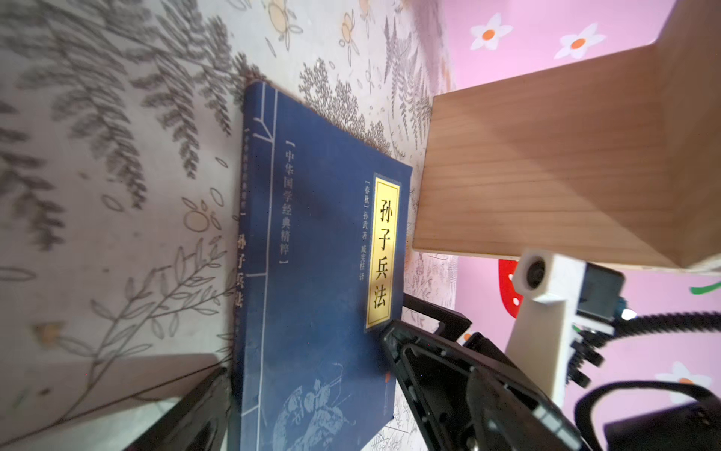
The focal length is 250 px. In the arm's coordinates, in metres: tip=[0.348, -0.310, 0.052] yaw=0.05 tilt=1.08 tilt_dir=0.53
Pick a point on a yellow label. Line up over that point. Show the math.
Yellow label: pixel (386, 193)
Going straight down, the gripper lands at: (284, 360)
Offset right in the image ≈ 0.085 m
Offset up in the image ≈ 0.075 m
Image right, in the arm's axes = (cos(yaw), sin(yaw)) = (cos(0.05), sin(0.05)) = (0.999, 0.050)
Image up, in the arm's axes = (-sin(yaw), cos(yaw)) = (-0.050, 0.999)
Move = offset right · image right + offset up · image up = 0.085 · (0.999, 0.050) + 0.075 · (-0.050, 0.999) = (0.081, 0.079) m
Goal = tip + move = (0.348, -0.310) + (0.081, 0.079) = (0.429, -0.231) m
Length of the move = √(0.081² + 0.079²) = 0.113 m
Lined up to begin with (within 0.02 m)? 0.113 ≥ 0.02, so no
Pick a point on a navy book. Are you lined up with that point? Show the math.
Navy book: pixel (324, 191)
Going straight down, the gripper lands at: (284, 360)
Offset right in the image ≈ 0.024 m
Offset up in the image ≈ 0.070 m
Image right, in the arm's axes = (cos(yaw), sin(yaw)) = (cos(0.05), sin(0.05)) = (0.999, 0.050)
Image up, in the arm's axes = (-sin(yaw), cos(yaw)) = (-0.050, 0.999)
Move = offset right · image right + offset up · image up = 0.024 · (0.999, 0.050) + 0.070 · (-0.050, 0.999) = (0.020, 0.071) m
Goal = tip + move = (0.348, -0.310) + (0.020, 0.071) = (0.368, -0.239) m
Length of the move = √(0.020² + 0.071²) = 0.074 m
Lined up (within 0.02 m)? 0.074 ≥ 0.02, so no
